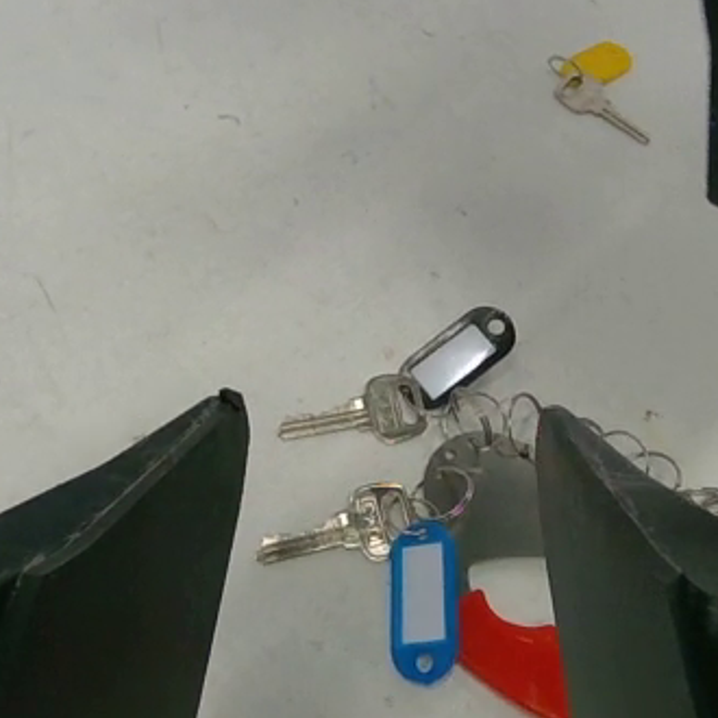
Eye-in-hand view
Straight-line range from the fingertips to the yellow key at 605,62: 36 cm.
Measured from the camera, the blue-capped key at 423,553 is 27 cm away.
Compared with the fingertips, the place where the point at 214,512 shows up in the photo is lower.
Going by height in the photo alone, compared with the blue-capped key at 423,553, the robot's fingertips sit higher.
